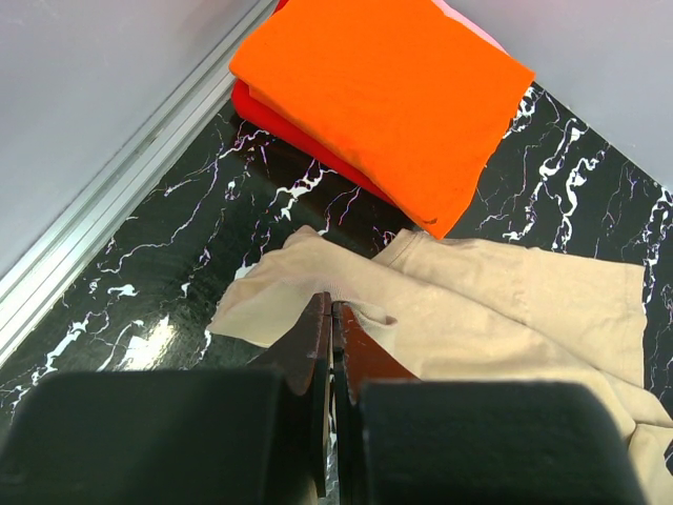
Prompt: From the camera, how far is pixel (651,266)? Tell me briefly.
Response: 0.508 m, roughly.

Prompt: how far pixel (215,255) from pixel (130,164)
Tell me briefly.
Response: Roughly 0.114 m in a straight line.

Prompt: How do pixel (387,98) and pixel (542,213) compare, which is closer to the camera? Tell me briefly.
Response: It's pixel (387,98).

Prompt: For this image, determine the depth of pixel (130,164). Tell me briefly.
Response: I'd say 0.374 m.

